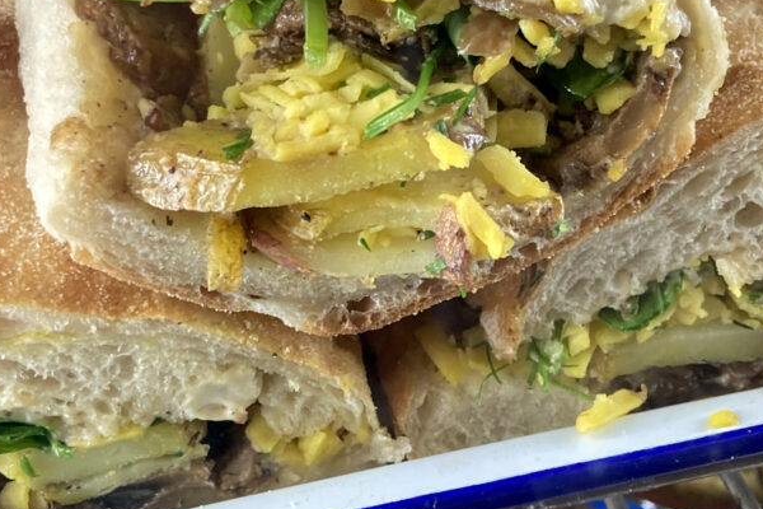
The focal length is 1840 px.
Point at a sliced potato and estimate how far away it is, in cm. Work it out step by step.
Location: (258, 177)
Edge pixels: (129, 174), (433, 160)
Apparent size = √((433 - 129)² + (174 - 160)²) = 304 px
Real size ≈ 4.5 cm
Distance = focal length × real size / apparent size = 1840 × 4.5 / 304 = 27.2 cm
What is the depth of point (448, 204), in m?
0.272
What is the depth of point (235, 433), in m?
0.306
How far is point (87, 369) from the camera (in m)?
0.289
